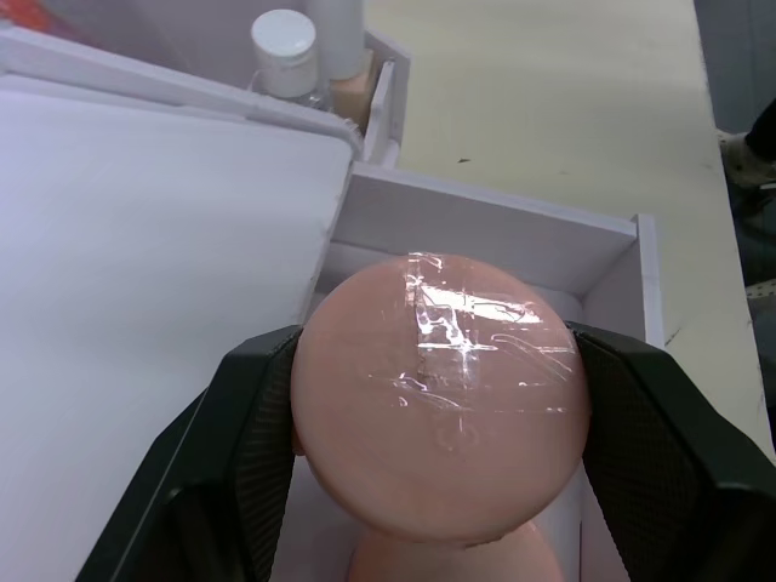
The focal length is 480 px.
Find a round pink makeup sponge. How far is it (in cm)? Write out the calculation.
Position in the image: (440, 403)
Endpoints: (291, 394), (588, 402)
Apparent span = √((588 - 291)² + (402 - 394)²) = 297 px
Physical span ≈ 5.4 cm
Distance from the camera = focal length × physical span / apparent span = 480 × 5.4 / 297 = 8.7 cm
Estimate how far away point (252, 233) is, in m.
0.127
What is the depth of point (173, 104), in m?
0.139
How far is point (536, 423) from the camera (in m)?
0.082
